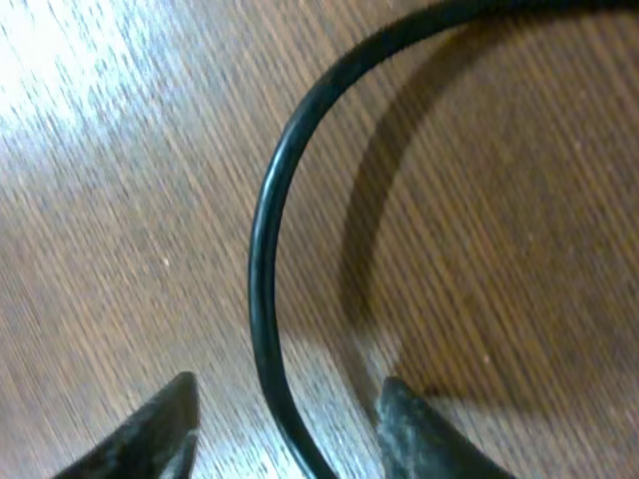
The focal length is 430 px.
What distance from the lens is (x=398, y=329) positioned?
0.104 meters

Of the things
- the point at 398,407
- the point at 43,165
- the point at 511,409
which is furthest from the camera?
the point at 43,165

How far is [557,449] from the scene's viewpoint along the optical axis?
98 mm

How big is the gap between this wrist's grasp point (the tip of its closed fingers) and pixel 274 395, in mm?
5

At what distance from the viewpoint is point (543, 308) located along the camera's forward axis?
0.096 meters

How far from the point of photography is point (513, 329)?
9.8 centimetres

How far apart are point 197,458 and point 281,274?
0.197 ft

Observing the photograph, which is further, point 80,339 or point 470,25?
point 80,339

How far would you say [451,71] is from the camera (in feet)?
0.315

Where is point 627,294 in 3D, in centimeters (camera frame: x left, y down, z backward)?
(-6.3, 1.1, -9.2)

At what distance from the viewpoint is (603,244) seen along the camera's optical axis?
92mm

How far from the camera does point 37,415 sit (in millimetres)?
135

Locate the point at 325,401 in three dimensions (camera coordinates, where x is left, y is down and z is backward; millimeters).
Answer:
(-1, 41, -110)

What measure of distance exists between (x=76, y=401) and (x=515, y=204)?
0.448ft

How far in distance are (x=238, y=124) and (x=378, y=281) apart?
53 millimetres

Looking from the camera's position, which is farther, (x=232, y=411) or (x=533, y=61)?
(x=232, y=411)

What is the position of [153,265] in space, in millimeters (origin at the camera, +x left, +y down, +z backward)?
(47, 7, -119)

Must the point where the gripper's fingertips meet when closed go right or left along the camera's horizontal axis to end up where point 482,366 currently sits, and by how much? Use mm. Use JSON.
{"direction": "right", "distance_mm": 43}

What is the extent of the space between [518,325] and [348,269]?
40 millimetres

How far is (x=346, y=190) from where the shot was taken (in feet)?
0.342

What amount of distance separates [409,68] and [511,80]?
2.2cm

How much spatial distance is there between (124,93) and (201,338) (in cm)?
7.1

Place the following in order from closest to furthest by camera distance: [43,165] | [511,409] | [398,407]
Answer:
[398,407], [511,409], [43,165]

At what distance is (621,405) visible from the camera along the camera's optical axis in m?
0.094

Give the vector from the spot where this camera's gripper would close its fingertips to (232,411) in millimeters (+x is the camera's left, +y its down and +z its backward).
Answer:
(18, 13, -22)

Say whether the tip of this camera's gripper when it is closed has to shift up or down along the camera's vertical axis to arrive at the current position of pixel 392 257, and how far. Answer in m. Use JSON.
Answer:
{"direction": "up", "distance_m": 0.030}
